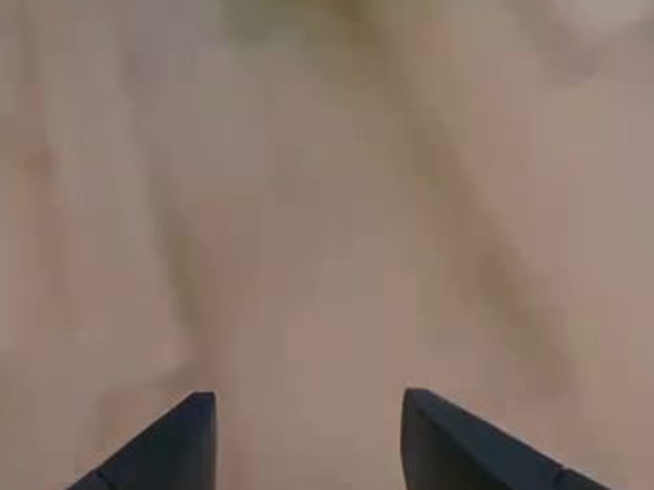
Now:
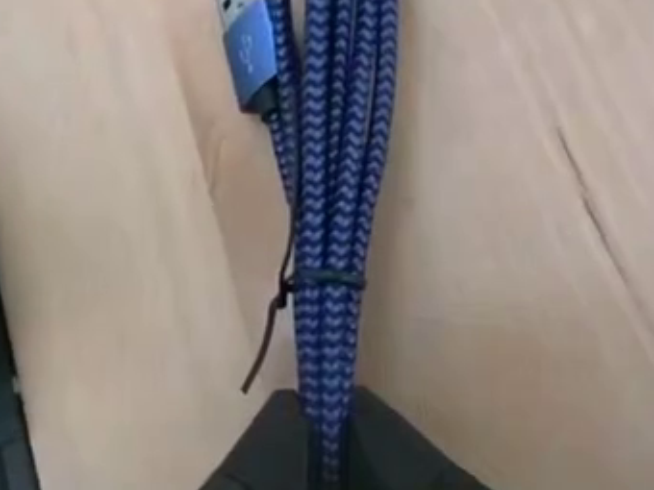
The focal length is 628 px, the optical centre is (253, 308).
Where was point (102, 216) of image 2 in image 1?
out of view
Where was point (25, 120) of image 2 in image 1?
out of view
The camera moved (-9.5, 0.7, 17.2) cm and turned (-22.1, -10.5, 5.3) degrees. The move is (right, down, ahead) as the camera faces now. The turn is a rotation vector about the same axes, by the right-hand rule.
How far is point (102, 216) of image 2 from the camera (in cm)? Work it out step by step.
Match in image 1: out of view, so can't triangulate
Depth by eye ≈ 13.7 cm
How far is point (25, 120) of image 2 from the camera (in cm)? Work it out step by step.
Match in image 1: out of view, so can't triangulate
Depth by eye ≈ 14.8 cm
